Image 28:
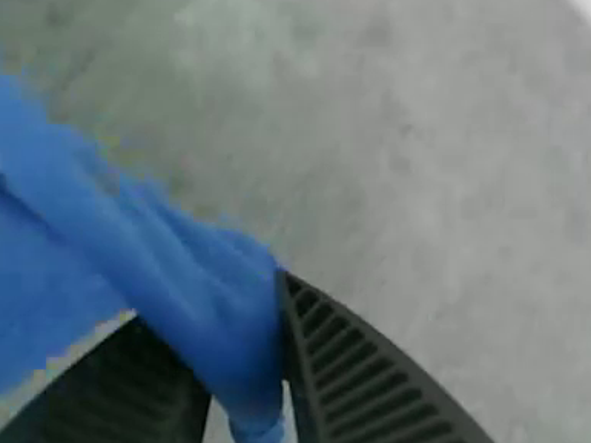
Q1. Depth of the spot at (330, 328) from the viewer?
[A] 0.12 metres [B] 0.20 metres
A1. A

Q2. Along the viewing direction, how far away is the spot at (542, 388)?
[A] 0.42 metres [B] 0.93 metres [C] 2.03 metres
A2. A

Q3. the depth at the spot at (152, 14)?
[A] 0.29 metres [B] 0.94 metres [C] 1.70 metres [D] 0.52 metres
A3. A

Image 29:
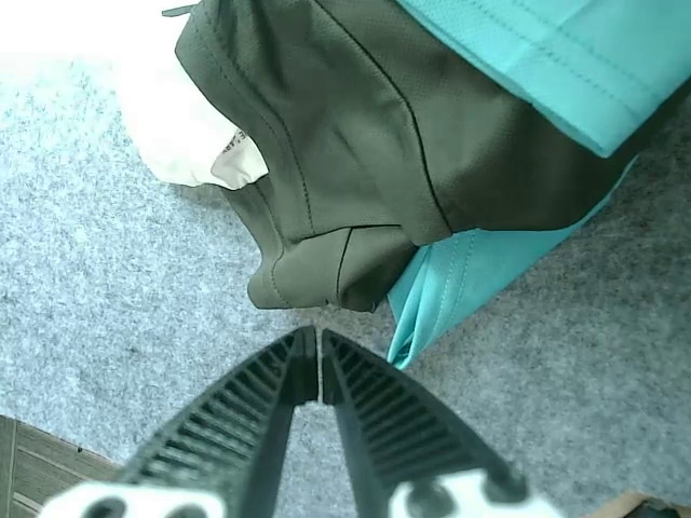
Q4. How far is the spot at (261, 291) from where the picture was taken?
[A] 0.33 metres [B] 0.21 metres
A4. B

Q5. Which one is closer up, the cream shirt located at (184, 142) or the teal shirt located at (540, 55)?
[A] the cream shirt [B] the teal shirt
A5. B

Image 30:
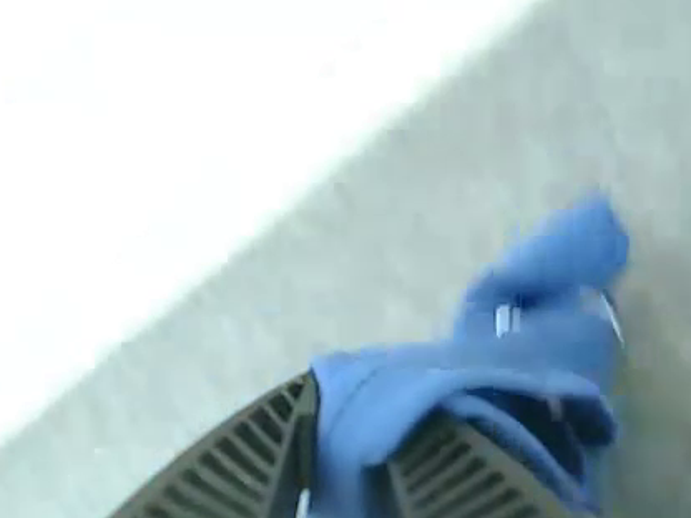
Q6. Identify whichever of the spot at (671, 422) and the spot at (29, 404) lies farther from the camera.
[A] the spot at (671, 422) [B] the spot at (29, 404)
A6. B

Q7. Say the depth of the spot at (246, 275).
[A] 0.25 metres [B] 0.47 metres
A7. B

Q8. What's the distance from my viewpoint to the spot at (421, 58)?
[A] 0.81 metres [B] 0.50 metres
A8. B

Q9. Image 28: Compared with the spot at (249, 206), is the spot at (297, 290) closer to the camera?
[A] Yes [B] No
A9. A

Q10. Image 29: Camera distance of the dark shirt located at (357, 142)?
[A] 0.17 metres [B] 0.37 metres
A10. A

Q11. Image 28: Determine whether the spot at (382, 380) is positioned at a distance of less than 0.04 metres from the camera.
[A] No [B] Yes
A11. A

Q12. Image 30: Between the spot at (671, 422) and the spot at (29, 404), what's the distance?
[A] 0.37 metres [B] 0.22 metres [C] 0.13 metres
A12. A

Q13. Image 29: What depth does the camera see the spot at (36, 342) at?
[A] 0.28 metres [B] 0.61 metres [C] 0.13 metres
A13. A

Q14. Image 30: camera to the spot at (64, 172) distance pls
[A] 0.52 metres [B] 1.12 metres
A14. A

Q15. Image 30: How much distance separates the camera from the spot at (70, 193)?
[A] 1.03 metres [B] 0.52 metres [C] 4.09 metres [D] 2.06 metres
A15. B

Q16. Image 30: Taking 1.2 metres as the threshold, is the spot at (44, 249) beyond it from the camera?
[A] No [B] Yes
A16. A

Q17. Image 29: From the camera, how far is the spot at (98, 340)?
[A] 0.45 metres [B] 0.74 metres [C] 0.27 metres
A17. C

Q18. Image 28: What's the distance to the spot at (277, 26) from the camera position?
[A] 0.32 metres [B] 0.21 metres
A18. A

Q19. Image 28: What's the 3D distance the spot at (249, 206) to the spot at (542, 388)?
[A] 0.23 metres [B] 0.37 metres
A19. A

